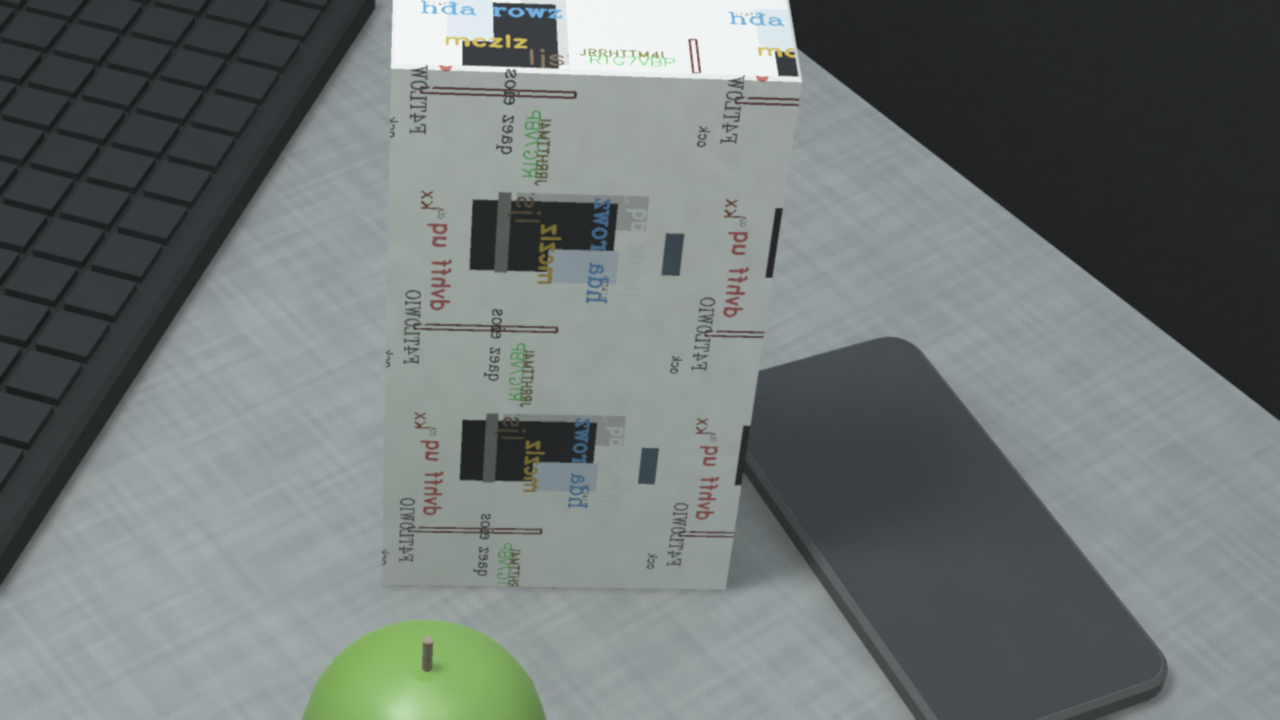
Let me know the depth of the spot at <979, 565>. No need to be exact.
73 centimeters or so.
Which of these is closer to the viewer: the phone seen at <939, 544> or the spot at <805, 153>?
The phone seen at <939, 544> is nearer.
I'd like the distance from the camera to the spot at <936, 411>. No need to be exact.
Roughly 77 centimeters from the viewpoint.
Let me know the depth of the spot at <202, 259>. No need to be exact.
About 80 centimeters from the camera.
Depth to the spot at <398, 599>, please. No need to be exact.
71 centimeters or so.
Find the depth of the spot at <651, 479>. No need to be exact.
Roughly 69 centimeters.
How far from the phone seen at <939, 544> is the spot at <651, 479>? No need to be exact.
That's roughly 9 centimeters.
Would you say the spot at <908, 474> sits under 40 centimeters away from the camera? Yes or no?
No.
